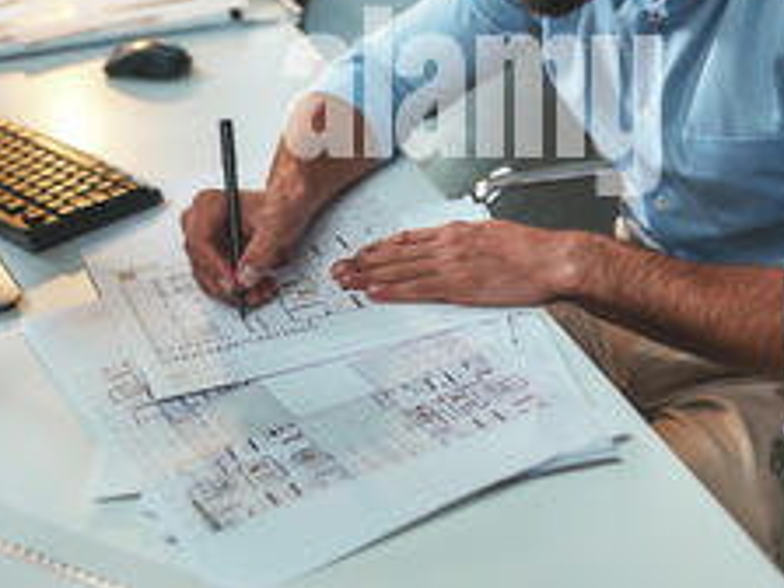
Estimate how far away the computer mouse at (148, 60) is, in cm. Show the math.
Opposite edges: (105, 60), (193, 60)
Actual size ≈ 10.9 cm
Apparent size = 193 - 105 = 88 px
Focal length ≈ 1360 px
Depth = focal length · actual size / apparent size = 1360 · 10.9 / 88 = 168.5 cm
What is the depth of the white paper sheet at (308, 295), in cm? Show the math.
Opposite edges: (107, 309), (485, 211)
Actual size ≈ 32.1 cm
Apparent size = √((485 - 107)² + (309 - 211)²) = 390 px
Depth = focal length · actual size / apparent size = 1360 · 32.1 / 390 = 111.9 cm
